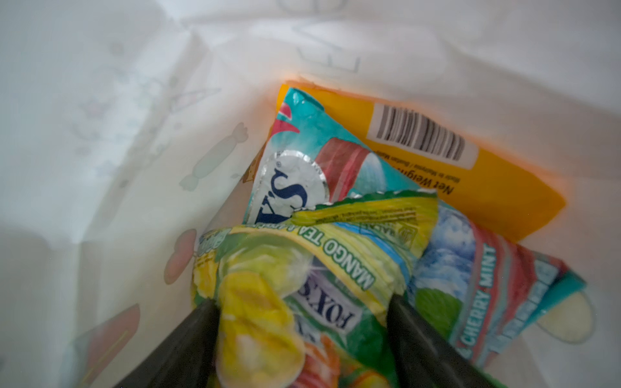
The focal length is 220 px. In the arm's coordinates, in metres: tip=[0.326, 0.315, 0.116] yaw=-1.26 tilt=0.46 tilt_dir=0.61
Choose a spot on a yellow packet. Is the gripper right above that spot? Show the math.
Yellow packet: pixel (490, 189)
Spot straight below the gripper: (299, 308)
Error right in the picture ≈ 0.084 m
Error up in the picture ≈ 0.049 m
Picture right, in the arm's axes = (cos(yaw), sin(yaw)) = (cos(-1.26), sin(-1.26)) = (0.306, -0.952)
Picture up, in the arm's axes = (-sin(yaw), cos(yaw)) = (0.952, 0.306)
Move = error right · picture right + error up · picture up = 0.084 · (0.306, -0.952) + 0.049 · (0.952, 0.306) = (0.072, -0.065) m
New position = tip + move = (0.326, 0.315) + (0.072, -0.065) = (0.398, 0.250) m
Length of the move = √(0.072² + (-0.065)²) = 0.097 m
Lined up (within 0.02 m)? 0.097 ≥ 0.02, so no
